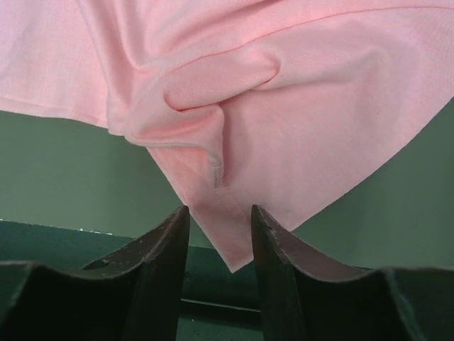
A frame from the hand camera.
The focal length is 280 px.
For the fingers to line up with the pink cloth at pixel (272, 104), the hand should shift 29 mm right.
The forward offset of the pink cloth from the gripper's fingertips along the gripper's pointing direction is 46 mm.
